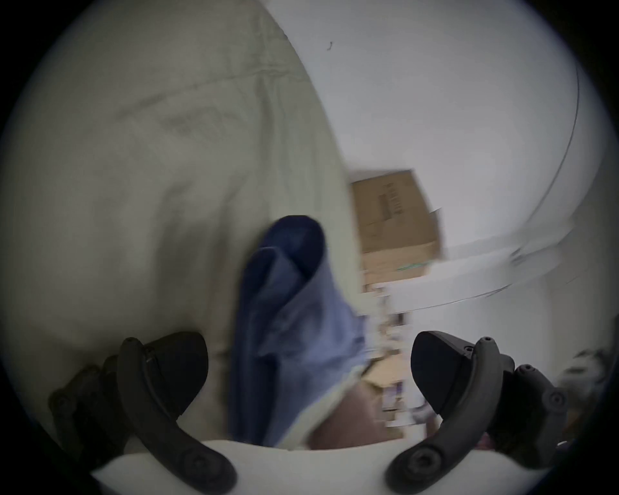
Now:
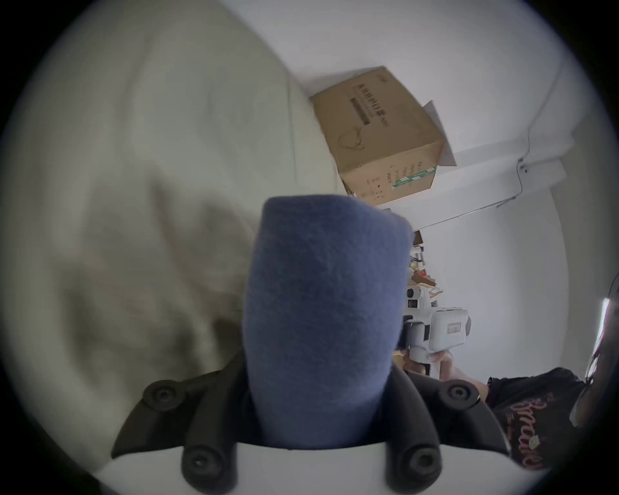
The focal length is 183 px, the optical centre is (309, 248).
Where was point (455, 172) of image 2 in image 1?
[450, 263]
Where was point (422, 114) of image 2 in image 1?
[429, 219]
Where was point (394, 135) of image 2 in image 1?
[405, 233]
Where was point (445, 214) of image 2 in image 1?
[434, 299]
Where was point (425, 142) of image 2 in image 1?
[427, 241]
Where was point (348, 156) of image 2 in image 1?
[368, 242]
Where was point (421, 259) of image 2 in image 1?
[399, 338]
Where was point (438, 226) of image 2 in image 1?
[427, 310]
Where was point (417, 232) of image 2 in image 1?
[403, 314]
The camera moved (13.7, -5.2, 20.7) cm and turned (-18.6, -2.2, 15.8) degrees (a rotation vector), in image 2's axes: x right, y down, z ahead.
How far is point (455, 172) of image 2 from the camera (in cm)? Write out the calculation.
In image 1: (450, 263)
Lens distortion: too large to triangulate
Estimated depth ≈ 173.8 cm
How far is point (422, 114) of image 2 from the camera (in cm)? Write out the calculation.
In image 1: (429, 219)
Lens distortion: too large to triangulate
Estimated depth ≈ 56.4 cm
